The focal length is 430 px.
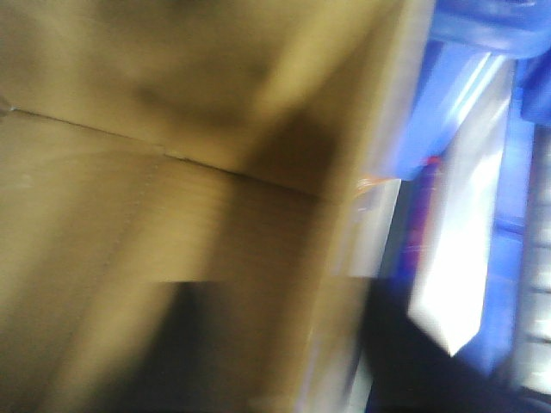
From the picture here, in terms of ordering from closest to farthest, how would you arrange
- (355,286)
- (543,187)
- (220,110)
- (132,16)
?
(355,286)
(132,16)
(220,110)
(543,187)

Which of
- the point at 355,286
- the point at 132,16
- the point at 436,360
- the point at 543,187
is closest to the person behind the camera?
the point at 436,360

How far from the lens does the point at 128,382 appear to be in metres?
0.070

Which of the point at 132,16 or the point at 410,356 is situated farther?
the point at 132,16

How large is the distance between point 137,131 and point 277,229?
0.433ft

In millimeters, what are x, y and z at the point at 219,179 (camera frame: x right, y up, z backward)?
(-45, 11, -339)

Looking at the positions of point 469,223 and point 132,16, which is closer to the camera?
point 132,16

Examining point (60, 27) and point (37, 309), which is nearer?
point (60, 27)

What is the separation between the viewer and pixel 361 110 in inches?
8.87

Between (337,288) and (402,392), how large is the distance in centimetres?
6.0

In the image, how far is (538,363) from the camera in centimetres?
29.4

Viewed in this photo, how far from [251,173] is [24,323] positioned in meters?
0.186

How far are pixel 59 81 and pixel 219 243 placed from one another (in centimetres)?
15.6

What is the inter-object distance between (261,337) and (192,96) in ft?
0.528

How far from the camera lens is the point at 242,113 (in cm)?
26.9

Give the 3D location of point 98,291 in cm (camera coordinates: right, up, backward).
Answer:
(-12.1, -6.7, -29.2)

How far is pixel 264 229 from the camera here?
32.2 cm

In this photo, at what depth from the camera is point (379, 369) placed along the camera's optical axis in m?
0.084

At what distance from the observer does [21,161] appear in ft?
1.074

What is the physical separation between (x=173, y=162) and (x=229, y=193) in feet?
0.173

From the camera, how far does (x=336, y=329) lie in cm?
16.2

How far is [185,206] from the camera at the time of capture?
1.068 ft

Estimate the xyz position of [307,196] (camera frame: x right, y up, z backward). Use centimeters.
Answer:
(2.6, -0.3, -33.5)
